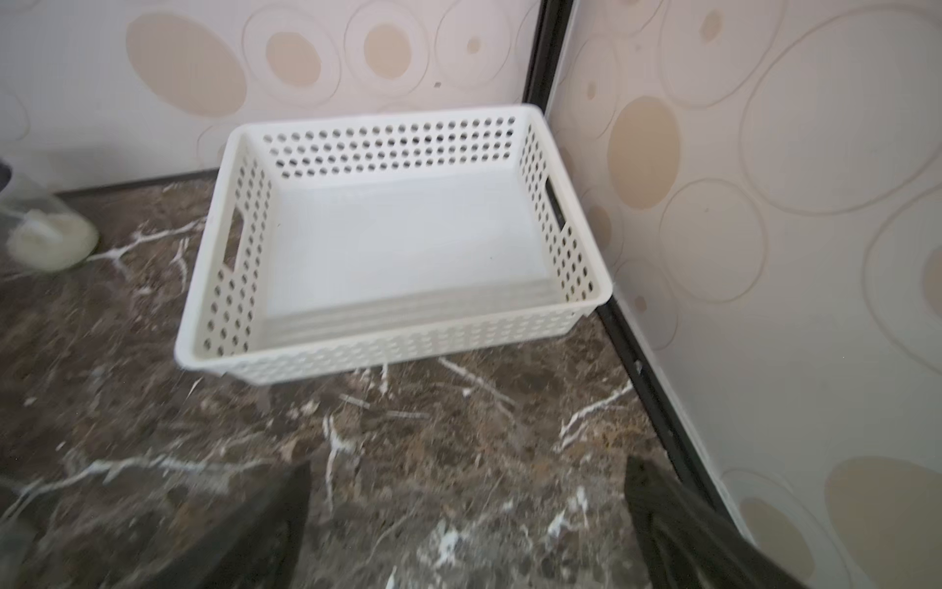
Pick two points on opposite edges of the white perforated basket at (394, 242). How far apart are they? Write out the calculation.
Real size ~ 34.1 cm
Edges: (195, 264), (578, 203)
Apparent size = sqrt((578 - 195)**2 + (264 - 203)**2) = 388 px
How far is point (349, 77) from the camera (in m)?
0.425
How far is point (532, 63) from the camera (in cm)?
45.7
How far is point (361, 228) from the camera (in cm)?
39.2
